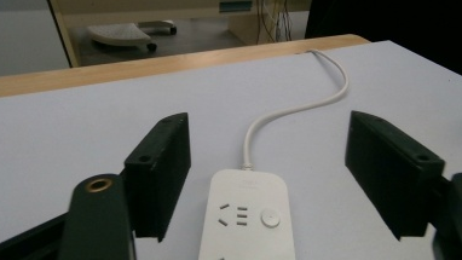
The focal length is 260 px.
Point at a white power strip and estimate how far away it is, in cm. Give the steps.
Position in the image: (248, 225)
Endpoints: (206, 214), (289, 214)
Apparent size = 289 - 206 = 83 px
Real size ≈ 6.6 cm
Depth = focal length · real size / apparent size = 260 · 6.6 / 83 = 20.7 cm
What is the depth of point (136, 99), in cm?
35.5
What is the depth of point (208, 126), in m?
0.327
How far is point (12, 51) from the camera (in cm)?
117.7
